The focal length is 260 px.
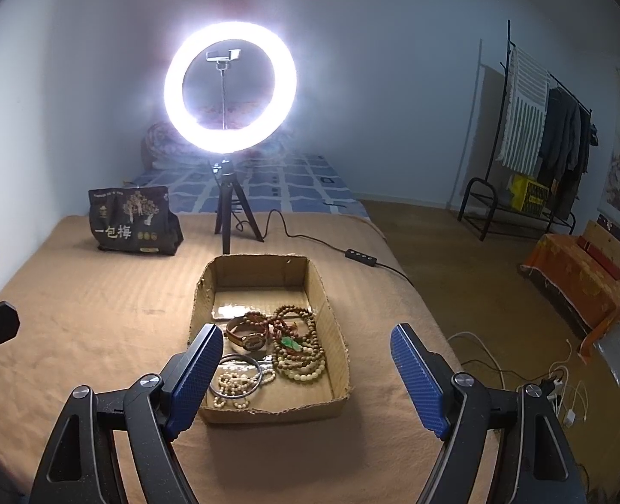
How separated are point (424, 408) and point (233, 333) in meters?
0.295

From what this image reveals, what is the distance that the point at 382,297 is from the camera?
0.465m

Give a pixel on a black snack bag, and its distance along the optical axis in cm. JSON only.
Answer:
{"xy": [133, 221], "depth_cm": 47.8}

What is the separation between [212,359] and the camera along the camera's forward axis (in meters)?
0.097

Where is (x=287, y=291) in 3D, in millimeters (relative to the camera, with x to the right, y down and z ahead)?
(-39, 68, 444)

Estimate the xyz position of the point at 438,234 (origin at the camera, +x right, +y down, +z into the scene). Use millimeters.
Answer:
(829, -116, 1555)

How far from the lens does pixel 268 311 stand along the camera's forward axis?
1.302ft

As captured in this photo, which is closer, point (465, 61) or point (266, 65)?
point (266, 65)

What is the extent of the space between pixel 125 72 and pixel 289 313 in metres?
1.215

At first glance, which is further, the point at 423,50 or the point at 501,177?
the point at 501,177

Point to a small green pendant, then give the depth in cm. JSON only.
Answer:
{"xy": [290, 343], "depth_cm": 34.2}

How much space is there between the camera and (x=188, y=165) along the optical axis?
45.24 inches

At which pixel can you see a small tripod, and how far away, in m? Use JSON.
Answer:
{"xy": [226, 198], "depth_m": 0.501}

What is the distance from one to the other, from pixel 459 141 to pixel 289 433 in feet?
7.180

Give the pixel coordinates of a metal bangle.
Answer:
[236, 372]

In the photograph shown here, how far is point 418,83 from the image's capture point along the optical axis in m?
1.466

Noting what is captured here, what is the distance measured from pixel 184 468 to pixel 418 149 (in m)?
2.075

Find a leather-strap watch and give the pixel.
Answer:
(248,335)

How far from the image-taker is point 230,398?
0.259 meters

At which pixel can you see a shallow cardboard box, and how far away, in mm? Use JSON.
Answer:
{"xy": [329, 317], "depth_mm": 340}

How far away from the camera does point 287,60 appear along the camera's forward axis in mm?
361

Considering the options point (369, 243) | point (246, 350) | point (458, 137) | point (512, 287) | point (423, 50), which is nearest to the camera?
point (246, 350)

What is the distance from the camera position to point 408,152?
5.752 feet
